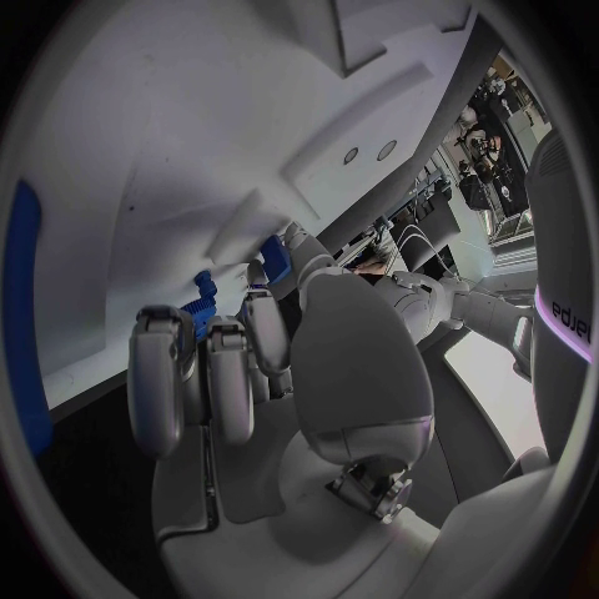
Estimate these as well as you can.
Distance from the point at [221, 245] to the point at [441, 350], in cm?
About 290.2 cm.
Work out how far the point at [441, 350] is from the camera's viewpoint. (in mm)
About 1878 mm.
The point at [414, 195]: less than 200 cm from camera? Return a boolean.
True
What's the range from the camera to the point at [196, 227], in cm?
About 7.5 cm.
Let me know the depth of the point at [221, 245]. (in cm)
About 9.9 cm.
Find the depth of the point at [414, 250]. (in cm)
About 111.3 cm.
